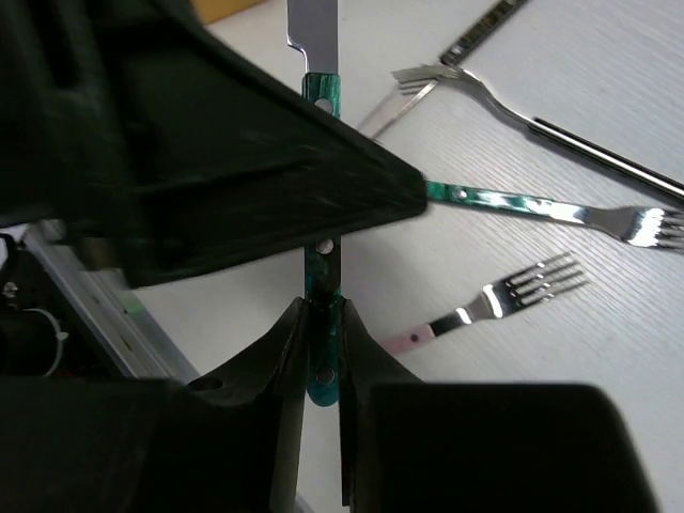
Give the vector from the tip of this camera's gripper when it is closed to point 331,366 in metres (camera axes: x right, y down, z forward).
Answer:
(0.002, 0.021, 0.002)

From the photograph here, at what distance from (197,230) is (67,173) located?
33 mm

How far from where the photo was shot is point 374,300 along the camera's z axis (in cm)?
30.7

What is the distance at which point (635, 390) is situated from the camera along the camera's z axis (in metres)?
0.25

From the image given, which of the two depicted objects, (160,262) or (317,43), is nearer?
(160,262)

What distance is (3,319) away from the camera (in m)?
0.35

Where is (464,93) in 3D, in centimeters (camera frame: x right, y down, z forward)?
(8.6, -12.0, 29.5)

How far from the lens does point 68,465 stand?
0.03 metres

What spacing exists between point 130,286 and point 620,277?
27.2cm

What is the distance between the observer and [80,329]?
1.284 feet

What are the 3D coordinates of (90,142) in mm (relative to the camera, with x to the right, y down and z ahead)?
(-61, -29, 100)

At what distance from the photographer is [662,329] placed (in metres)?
0.25

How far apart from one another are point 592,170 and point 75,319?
1.475ft

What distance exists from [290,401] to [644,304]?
25.5 cm

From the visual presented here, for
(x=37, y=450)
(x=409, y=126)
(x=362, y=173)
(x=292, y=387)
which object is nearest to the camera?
(x=37, y=450)

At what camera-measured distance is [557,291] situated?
0.27 m

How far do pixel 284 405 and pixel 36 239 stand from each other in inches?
18.06

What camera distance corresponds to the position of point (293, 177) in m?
0.12

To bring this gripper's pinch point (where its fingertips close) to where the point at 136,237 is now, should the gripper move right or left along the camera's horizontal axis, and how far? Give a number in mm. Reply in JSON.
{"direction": "left", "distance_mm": 45}

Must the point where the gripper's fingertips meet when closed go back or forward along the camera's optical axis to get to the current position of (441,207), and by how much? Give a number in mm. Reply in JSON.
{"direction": "forward", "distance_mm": 146}

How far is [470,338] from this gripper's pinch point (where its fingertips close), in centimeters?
16.7

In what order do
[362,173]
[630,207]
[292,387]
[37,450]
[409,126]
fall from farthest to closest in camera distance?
[409,126] > [630,207] > [362,173] > [292,387] > [37,450]

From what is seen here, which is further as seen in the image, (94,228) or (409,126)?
(409,126)

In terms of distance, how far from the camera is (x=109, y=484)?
2.9 centimetres

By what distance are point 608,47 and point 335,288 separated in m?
0.26

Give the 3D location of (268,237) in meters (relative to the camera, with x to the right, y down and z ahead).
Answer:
(-0.020, -0.007, 0.115)
